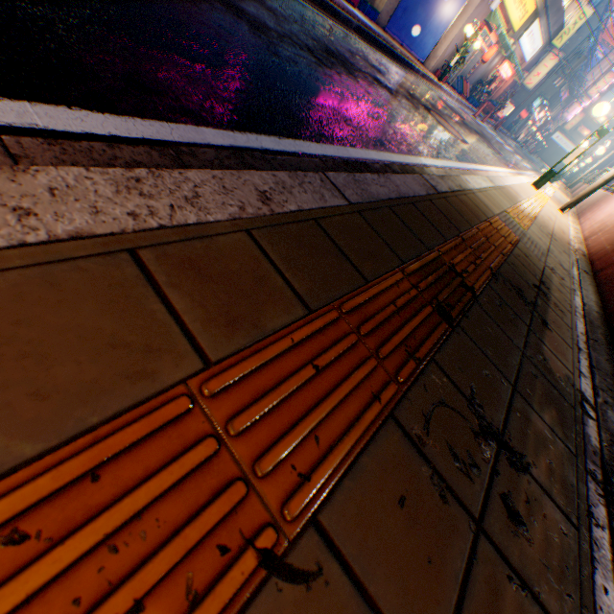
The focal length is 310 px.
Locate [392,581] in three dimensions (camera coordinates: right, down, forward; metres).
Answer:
(0.16, 0.52, 0.58)

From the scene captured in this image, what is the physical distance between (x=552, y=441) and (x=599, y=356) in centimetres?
143

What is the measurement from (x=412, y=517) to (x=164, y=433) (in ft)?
1.82

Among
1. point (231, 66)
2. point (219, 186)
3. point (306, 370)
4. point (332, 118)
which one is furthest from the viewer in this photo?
point (332, 118)

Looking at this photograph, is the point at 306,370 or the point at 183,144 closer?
the point at 306,370

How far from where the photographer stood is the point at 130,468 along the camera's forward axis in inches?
18.4

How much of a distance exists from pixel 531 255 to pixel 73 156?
3.52m

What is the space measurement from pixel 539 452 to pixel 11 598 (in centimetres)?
138

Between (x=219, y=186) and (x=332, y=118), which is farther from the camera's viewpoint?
(x=332, y=118)

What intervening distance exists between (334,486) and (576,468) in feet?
3.67

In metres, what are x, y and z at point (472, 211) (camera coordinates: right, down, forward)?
(1.47, -0.85, 2.73)

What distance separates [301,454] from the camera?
623 mm

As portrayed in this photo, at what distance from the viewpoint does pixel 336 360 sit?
32.4 inches

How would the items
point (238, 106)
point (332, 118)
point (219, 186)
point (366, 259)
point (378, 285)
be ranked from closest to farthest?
point (219, 186) → point (378, 285) → point (366, 259) → point (238, 106) → point (332, 118)

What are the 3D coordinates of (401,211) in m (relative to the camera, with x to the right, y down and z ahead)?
(0.54, -0.55, 1.76)

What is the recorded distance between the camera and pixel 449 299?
141 cm

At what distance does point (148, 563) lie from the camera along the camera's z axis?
41 centimetres

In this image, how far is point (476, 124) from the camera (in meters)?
15.7

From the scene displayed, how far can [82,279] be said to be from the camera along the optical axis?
23.5 inches

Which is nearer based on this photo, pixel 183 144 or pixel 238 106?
pixel 183 144

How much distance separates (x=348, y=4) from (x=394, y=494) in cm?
1730

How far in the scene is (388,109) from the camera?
15.3 feet

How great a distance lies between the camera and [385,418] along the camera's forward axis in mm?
798
